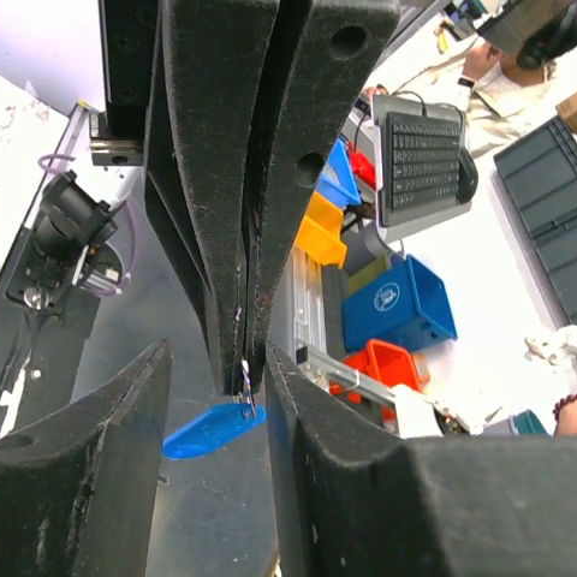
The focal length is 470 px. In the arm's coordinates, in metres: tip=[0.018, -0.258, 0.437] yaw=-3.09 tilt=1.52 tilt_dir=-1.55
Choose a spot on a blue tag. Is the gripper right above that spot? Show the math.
Blue tag: pixel (224, 423)
Going straight down, the gripper lands at: (216, 353)
Gap right in the image ≈ 0.015 m
Gap up in the image ≈ -0.014 m
Image right, in the arm's axes = (cos(yaw), sin(yaw)) = (cos(-3.09), sin(-3.09)) = (-0.999, -0.052)
Image up, in the arm's axes = (-sin(yaw), cos(yaw)) = (0.052, -0.999)
Move = gap right × image right + gap up × image up = 0.015 × (-0.999, -0.052) + (-0.014) × (0.052, -0.999) = (-0.016, 0.013) m
New position = tip + move = (0.018, -0.258) + (-0.016, 0.013) = (0.002, -0.245) m
Length of the move = √((-0.016)² + 0.013²) = 0.021 m
Lined up (within 0.02 m)? 0.021 ≥ 0.02, so no
